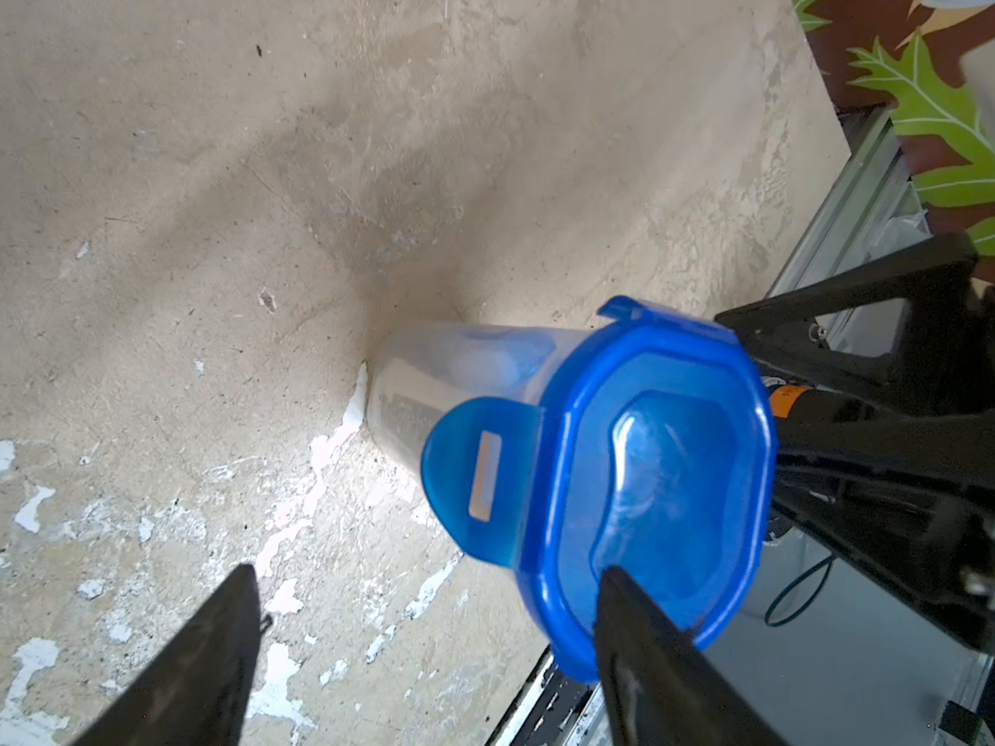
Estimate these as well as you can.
In which lateral direction, left or right, does the blue clip lid sit relative to the gripper?
Right.
Forward gap along the tool axis between gripper tips and the blue clip lid? (Unit: cm)
About 3.4 centimetres.
